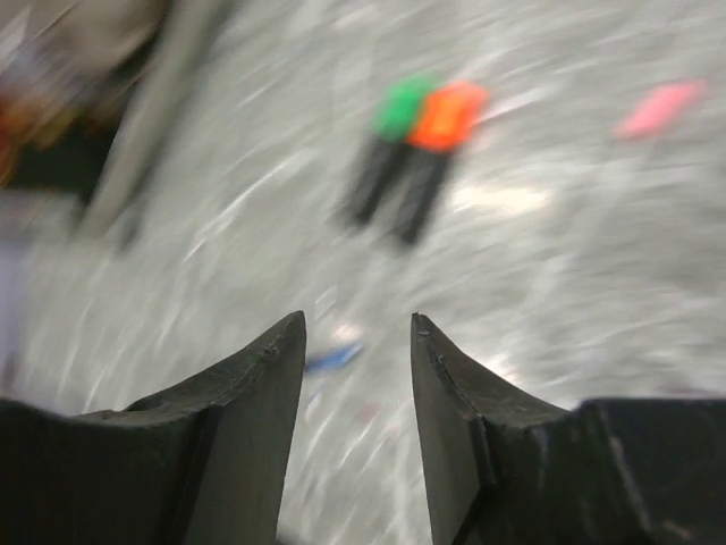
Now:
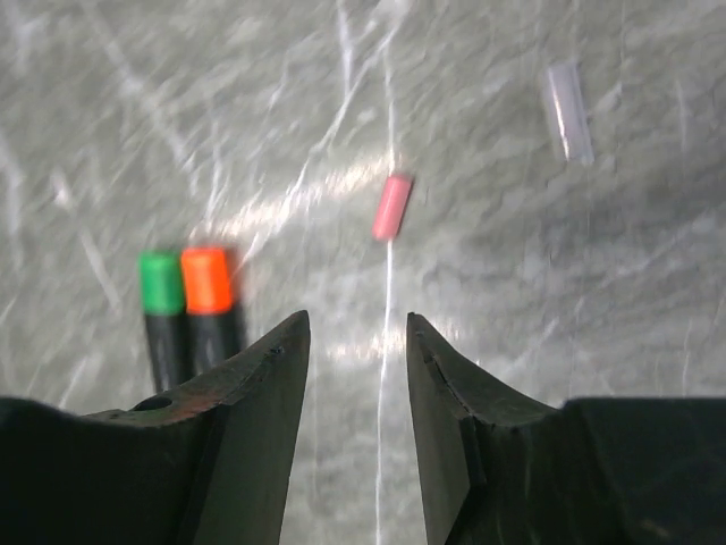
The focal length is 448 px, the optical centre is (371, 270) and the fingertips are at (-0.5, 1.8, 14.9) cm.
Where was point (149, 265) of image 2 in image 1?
[400, 91]
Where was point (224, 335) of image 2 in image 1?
[430, 175]
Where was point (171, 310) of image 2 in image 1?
[393, 138]
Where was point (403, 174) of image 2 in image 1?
[688, 83]
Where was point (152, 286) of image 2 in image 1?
[389, 112]
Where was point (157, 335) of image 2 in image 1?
[372, 153]
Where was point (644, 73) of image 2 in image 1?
out of view
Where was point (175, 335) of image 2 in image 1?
[389, 159]
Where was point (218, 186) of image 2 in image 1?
[491, 49]
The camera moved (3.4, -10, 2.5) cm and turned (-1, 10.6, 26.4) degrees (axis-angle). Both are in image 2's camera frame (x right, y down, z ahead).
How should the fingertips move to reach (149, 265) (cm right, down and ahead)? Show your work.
Same point in image 1: (400, 91)
Lens distortion: small
Corrected for the turn = (400, 91) rotated by (1, -10.6, -26.4) degrees = (232, 103)
Disparity in y = 103 − 265 = -162 px
Pixels from centre = 103 − 270 = -167 px
Depth = (focal length × move down − pixels from centre × move ahead) / disparity = (448 × (-10) − (-167) × 2.5) / (-162) = (-4480 − (-417.5)) / (-162) = -4062.5 / (-162) = 25.1 cm
Right of the camera ≈ -12.6 cm
Down from the camera ≈ -0.3 cm
Offset = (right, down, depth) − fingertips = (-12.6, -0.3, 25.1) − (-0.5, 1.8, 14.9) = (-12.1, -2.1, 10.2) cm
Is that point where the fingertips would close? no
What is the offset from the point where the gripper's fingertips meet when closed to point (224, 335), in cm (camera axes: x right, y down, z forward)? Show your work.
Same point in image 1: (430, 175)
Lens distortion: small
Corrected for the turn = (430, 175) rotated by (1, -10.6, -26.4) degrees = (299, 169)
Disparity in y = 169 − 335 = -166 px
Pixels from centre = 169 − 270 = -101 px
Depth = (focal length × move down − pixels from centre × move ahead) / disparity = (448 × (-10) − (-101) × 2.5) / (-166) = (-4480 − (-252.5)) / (-166) = -4227.5 / (-166) = 25.5 cm
Right of the camera = (x − centre x) × depth / focal length = (224 − 371) × 25.5 / 448 = -8.4 cm
Down from the camera = (y − centre y) × depth / focal length = (335 − 270) × 25.5 / 448 = 3.7 cm
Offset = (right, down, depth) − fingertips = (-8.4, 3.7, 25.5) − (-0.5, 1.8, 14.9) = (-7.9, 1.9, 10.6) cm
Is that point where the fingertips would close? no
